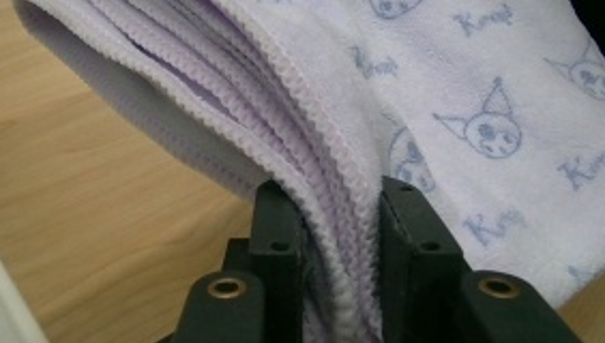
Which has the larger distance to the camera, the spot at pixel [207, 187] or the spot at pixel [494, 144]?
the spot at pixel [207, 187]
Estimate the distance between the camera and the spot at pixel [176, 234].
270 millimeters
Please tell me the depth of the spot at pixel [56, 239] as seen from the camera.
257 millimeters
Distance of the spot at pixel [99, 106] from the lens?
340 millimeters
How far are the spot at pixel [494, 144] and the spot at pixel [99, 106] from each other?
290 millimeters
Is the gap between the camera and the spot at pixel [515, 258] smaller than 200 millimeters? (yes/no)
yes
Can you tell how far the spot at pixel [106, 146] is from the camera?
311 millimeters
